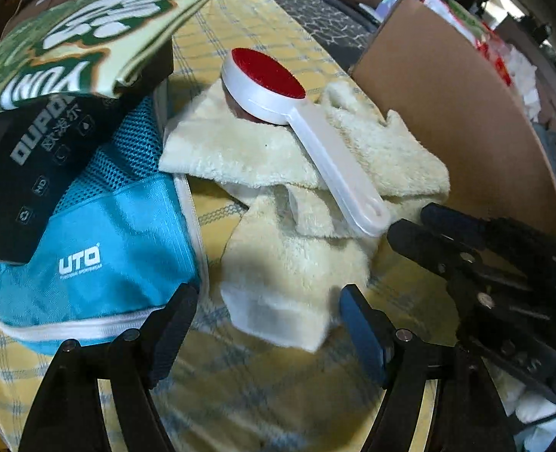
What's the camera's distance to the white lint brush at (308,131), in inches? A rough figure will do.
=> 5
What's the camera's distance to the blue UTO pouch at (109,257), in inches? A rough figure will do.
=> 4
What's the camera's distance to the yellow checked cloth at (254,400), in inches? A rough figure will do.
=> 3
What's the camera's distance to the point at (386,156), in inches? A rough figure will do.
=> 6
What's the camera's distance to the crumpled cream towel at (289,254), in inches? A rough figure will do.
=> 5
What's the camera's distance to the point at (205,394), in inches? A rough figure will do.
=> 4
